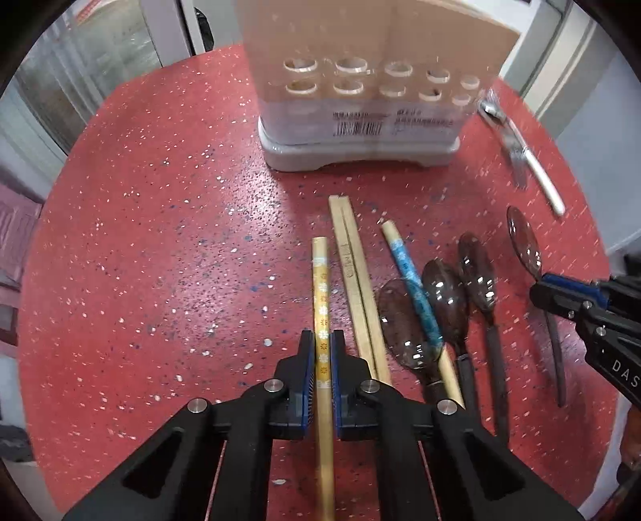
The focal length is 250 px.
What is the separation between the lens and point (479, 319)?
139mm

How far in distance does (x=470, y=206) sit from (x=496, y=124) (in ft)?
0.530

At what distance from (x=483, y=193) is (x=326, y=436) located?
0.683 ft

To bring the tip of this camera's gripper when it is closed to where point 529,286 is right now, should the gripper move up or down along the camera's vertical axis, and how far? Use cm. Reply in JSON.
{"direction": "up", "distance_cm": 2.5}

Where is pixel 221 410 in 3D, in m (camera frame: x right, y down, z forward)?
(-0.032, 0.043, 0.065)

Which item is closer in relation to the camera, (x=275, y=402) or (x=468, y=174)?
(x=275, y=402)

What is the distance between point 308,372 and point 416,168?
16.5cm

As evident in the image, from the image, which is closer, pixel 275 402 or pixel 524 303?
pixel 275 402

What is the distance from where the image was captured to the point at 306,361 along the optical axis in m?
0.093

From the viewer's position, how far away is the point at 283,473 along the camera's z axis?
0.360 ft

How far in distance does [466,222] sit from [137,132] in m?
0.336

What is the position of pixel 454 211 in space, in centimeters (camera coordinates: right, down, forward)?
(9.7, -4.7, 16.1)

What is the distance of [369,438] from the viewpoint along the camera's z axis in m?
0.065

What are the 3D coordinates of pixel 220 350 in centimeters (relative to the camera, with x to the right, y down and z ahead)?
(-6.1, 4.5, 13.3)

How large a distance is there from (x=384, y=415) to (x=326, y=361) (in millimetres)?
53

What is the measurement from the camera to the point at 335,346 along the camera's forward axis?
0.345ft

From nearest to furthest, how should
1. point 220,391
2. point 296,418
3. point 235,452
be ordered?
point 235,452, point 296,418, point 220,391

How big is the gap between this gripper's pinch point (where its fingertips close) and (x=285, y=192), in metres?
0.101

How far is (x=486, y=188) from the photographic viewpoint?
0.170 meters

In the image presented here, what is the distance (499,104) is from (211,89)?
0.360 m

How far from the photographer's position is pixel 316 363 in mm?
113

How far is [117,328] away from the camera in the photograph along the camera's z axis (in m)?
0.132

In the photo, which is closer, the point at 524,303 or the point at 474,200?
the point at 524,303

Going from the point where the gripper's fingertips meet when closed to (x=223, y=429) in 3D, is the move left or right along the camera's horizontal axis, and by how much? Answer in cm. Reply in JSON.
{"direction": "left", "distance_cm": 2.9}

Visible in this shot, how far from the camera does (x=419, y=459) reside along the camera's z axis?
0.044 m

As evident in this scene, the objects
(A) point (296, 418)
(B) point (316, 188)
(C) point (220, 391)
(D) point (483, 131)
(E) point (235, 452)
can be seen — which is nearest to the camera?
(E) point (235, 452)

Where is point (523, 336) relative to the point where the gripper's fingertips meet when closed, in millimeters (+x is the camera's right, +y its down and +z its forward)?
(148, 11, 4)
